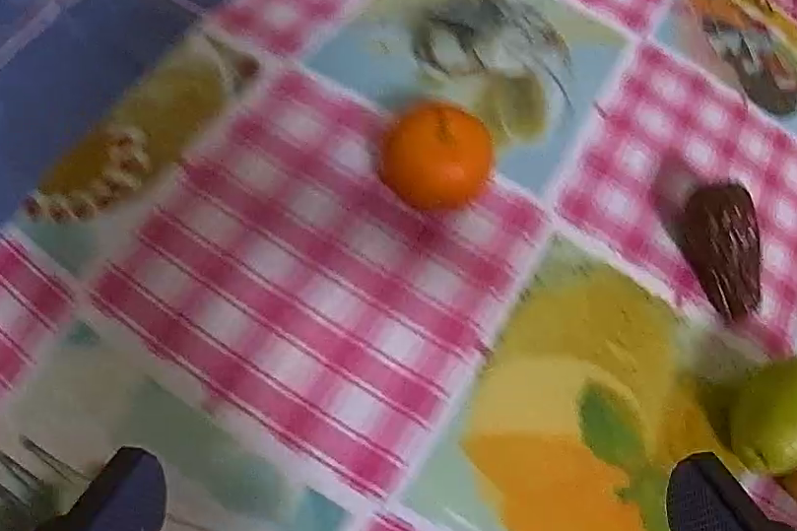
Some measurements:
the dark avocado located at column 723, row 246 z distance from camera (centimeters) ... 20.9
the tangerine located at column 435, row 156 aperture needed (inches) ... 1.6
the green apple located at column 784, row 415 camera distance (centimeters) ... 17.5
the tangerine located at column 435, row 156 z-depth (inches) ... 7.7
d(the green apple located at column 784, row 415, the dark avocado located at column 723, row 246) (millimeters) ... 69
